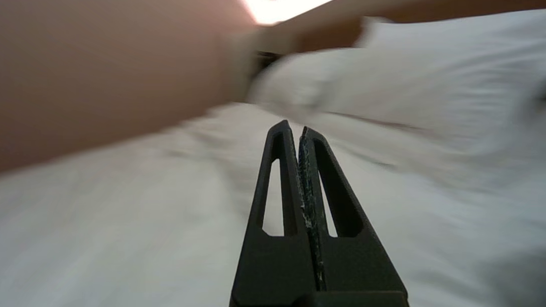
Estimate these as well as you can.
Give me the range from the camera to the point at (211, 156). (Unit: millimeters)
1057mm

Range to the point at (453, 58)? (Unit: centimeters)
75.8cm

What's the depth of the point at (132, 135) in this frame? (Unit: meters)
2.424m

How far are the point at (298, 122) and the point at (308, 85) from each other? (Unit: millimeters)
169mm

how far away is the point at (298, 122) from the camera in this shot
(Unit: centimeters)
127.3cm

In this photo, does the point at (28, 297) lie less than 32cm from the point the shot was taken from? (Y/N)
N

